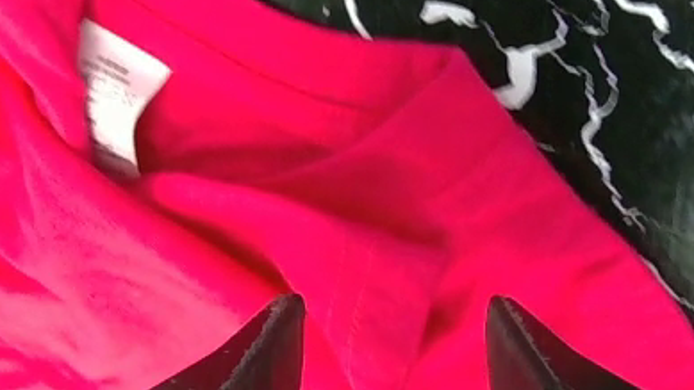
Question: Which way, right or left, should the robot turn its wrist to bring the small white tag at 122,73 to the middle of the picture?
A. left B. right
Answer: A. left

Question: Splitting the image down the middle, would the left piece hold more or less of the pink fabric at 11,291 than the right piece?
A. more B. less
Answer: A. more

